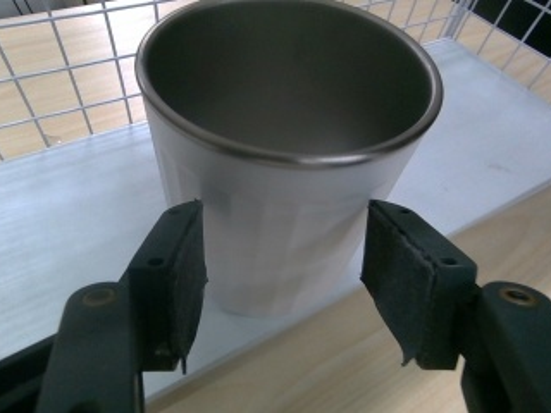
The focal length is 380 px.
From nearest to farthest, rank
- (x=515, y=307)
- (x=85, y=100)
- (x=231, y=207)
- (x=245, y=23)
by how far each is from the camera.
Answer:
(x=515, y=307) < (x=231, y=207) < (x=245, y=23) < (x=85, y=100)

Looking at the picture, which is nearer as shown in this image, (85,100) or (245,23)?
(245,23)

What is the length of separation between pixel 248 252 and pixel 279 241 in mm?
11

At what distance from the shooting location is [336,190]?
83 mm

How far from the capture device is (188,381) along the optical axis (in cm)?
15.6

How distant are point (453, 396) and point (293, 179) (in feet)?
0.501

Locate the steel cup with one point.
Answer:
(290,155)

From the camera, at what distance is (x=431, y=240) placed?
0.080 meters

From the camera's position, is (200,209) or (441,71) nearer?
(200,209)

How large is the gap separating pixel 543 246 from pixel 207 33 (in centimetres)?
22.7

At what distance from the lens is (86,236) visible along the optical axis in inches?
7.04

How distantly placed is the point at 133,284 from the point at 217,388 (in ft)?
0.369

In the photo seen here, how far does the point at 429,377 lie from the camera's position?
0.177m

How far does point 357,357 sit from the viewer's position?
0.177 metres

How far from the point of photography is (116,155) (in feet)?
0.696

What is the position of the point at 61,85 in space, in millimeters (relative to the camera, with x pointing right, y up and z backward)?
(-157, 89, -261)

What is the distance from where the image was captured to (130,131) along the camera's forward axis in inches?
8.84

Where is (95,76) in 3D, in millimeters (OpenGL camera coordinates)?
(-135, 98, -271)
